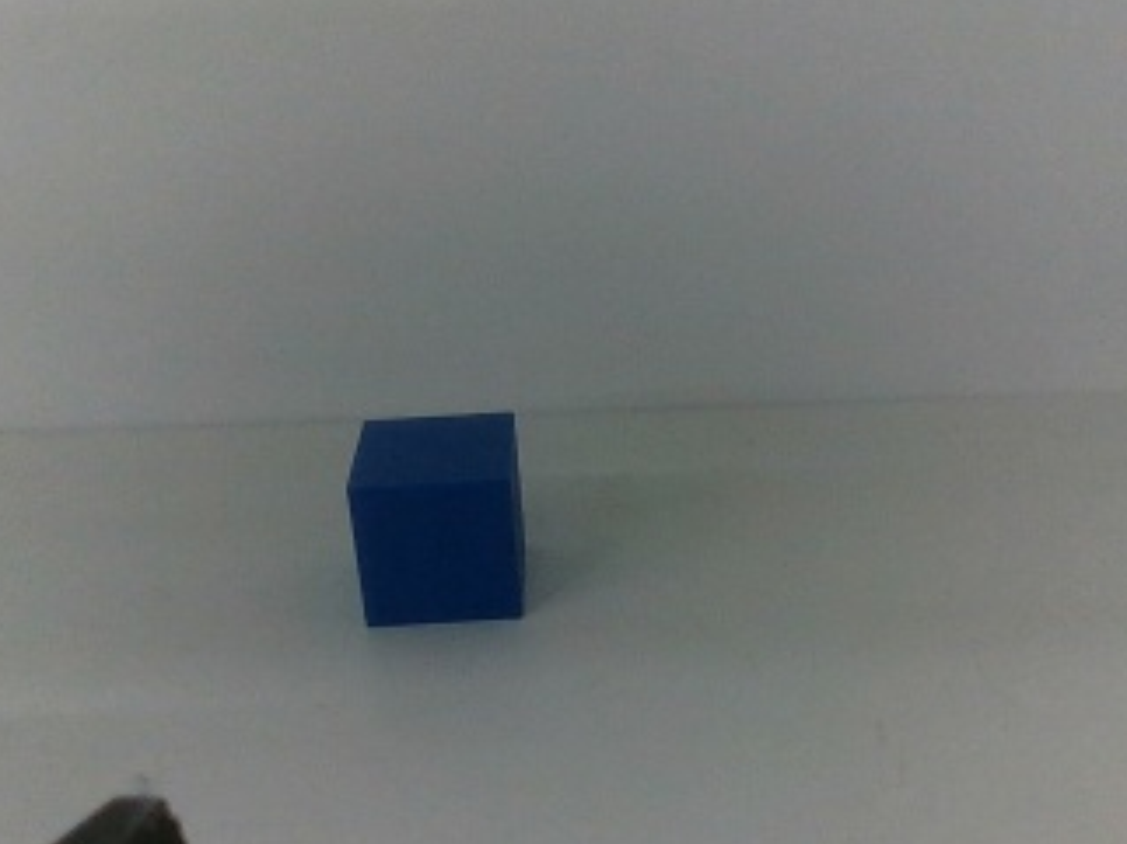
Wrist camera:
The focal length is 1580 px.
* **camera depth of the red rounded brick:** no red rounded brick visible
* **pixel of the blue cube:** 435,520
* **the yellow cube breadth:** yellow cube not found
